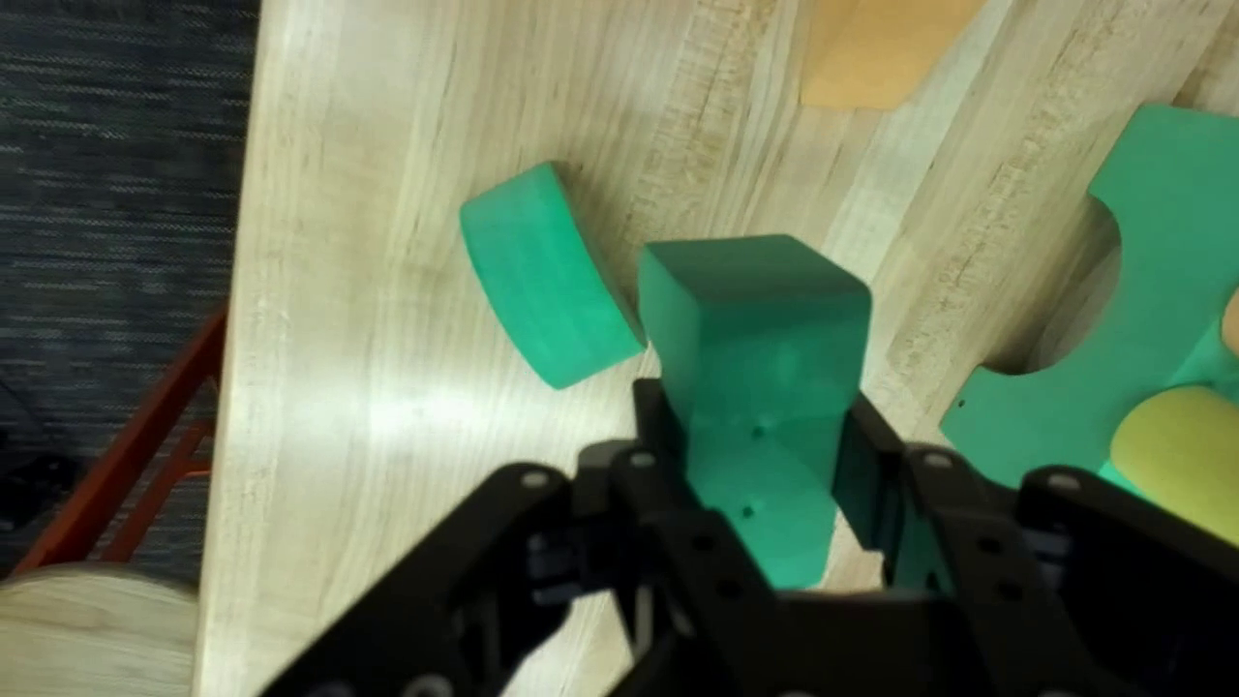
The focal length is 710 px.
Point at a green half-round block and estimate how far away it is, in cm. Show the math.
Location: (553, 276)
Opposite edges: (496, 185), (596, 373)
Size in the image = sqrt((596 - 496)^2 + (373 - 185)^2) = 213 px
Physical size: about 7.4 cm
Distance = focal length * physical size / size in the image = 710 * 7.4 / 213 = 24.7 cm
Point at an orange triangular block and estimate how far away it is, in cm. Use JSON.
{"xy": [877, 53], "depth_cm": 22.8}
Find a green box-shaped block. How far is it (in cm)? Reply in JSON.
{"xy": [775, 338], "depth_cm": 13.6}
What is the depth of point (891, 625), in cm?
9.0
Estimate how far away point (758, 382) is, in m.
0.14
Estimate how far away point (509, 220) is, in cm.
23.3
